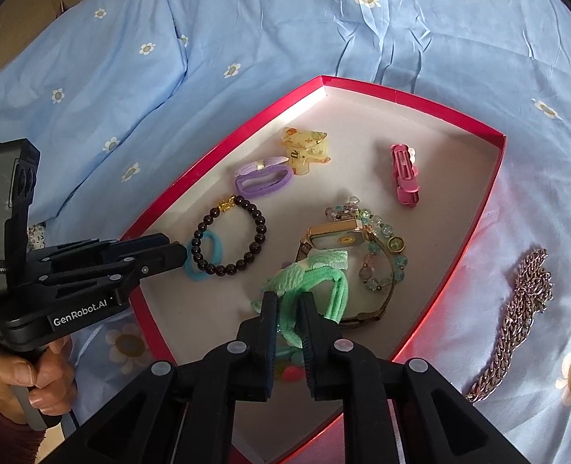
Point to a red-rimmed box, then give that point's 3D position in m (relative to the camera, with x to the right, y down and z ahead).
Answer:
(229, 140), at (-0.053, -0.087, 0.220)

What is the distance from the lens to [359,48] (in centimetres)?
31.5

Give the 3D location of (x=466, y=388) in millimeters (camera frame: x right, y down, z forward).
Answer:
(91, 78, 80)

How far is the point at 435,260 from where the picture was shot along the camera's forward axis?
129 millimetres

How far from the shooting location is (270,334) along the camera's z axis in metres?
0.084

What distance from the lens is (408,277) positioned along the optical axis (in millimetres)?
129

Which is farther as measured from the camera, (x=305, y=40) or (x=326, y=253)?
(x=305, y=40)

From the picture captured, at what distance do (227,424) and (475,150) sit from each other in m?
0.243

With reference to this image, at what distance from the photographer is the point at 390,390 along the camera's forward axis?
0.195 ft

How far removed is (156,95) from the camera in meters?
0.537

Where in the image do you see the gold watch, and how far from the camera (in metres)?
(338, 236), 0.138 metres

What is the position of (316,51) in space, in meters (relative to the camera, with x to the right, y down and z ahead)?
(0.056, -0.324, 0.353)

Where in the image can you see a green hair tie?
(310, 281)

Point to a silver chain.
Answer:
[518, 304]

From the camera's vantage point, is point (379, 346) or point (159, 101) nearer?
point (379, 346)

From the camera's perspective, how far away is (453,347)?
0.317ft

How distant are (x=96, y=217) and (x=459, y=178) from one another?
1.580ft

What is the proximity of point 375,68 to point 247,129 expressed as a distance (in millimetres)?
248

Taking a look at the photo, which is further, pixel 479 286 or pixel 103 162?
pixel 103 162

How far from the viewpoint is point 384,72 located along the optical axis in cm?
28.4

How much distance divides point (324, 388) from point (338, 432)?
62 mm
